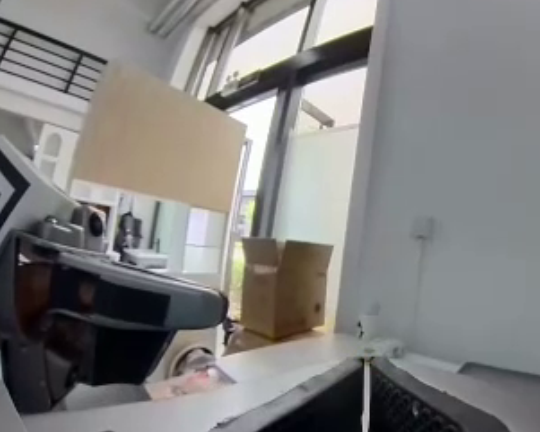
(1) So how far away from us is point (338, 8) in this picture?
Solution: 2.27 metres
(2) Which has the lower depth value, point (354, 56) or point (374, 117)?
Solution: point (374, 117)
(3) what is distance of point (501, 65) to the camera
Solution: 0.80 metres
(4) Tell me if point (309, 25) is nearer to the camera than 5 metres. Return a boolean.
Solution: true
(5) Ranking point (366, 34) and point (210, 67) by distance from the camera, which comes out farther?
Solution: point (210, 67)
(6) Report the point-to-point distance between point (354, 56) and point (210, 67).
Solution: 3.41 metres
